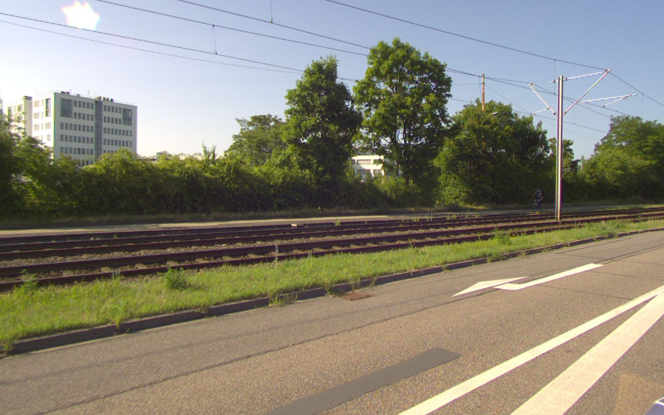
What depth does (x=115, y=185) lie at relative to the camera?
19.3 meters

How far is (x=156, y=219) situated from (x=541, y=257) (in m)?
15.8

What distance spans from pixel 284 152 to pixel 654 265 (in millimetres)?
21251

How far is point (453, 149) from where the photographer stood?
1434 inches

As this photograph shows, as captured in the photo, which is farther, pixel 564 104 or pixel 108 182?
pixel 564 104

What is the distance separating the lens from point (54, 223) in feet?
56.0

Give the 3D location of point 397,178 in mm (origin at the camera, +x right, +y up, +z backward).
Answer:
(5020, 2158, -33840)

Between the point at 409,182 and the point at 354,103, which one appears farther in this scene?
the point at 409,182

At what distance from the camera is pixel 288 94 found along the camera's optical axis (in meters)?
25.8

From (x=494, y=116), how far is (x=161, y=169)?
27451mm

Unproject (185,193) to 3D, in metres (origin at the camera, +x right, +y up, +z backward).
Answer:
(-7.22, 0.66, -21.29)

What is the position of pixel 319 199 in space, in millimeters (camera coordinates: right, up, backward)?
(-773, 462, -26584)

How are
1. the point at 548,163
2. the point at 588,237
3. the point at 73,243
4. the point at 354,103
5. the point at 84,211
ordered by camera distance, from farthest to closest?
the point at 548,163 → the point at 354,103 → the point at 84,211 → the point at 588,237 → the point at 73,243

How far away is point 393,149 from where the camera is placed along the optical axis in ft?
101

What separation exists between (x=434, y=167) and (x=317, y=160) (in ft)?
32.5

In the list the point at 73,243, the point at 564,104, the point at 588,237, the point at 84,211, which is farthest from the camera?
the point at 564,104

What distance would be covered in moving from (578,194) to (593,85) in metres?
30.0

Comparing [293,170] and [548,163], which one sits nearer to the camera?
[293,170]

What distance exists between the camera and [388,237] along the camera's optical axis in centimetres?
1411

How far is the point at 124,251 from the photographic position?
11.0 meters

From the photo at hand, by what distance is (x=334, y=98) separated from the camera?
25206 mm

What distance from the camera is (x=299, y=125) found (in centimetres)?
2521

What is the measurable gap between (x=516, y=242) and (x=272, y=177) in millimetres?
16271
